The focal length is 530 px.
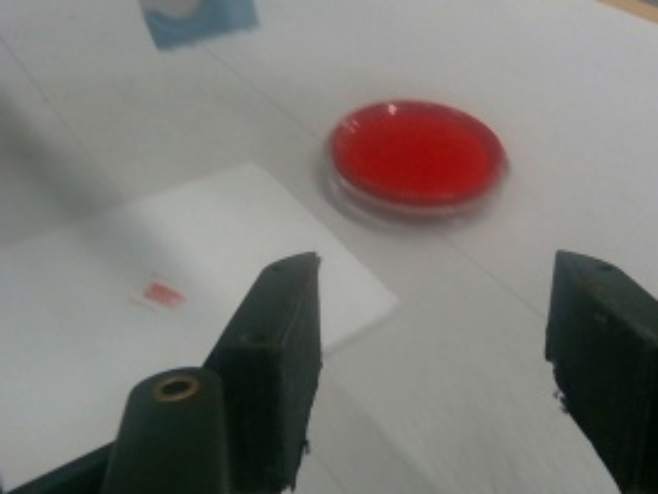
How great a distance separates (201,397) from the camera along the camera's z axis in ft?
0.216

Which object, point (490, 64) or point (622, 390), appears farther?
point (490, 64)

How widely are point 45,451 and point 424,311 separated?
0.118m

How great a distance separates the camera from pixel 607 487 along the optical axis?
13.6 cm

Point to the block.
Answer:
(192,8)

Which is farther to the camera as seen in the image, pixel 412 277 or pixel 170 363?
pixel 412 277

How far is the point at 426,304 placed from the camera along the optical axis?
0.184 m

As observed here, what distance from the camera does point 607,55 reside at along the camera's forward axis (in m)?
0.332

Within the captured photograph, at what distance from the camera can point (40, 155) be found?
9.76 inches

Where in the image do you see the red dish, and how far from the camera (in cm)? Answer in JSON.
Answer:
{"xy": [417, 155], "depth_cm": 22.6}

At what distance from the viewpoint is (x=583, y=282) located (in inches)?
3.27

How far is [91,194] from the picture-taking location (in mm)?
229

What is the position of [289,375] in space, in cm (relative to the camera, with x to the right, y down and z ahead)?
(-0.5, 1.8, 7.6)

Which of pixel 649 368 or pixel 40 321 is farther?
pixel 40 321

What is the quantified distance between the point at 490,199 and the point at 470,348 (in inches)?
3.19

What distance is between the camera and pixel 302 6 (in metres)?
0.376

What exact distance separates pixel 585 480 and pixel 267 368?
114mm

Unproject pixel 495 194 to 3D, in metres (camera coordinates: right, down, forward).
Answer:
(0.073, -0.023, 0.228)

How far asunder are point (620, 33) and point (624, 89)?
0.285 feet
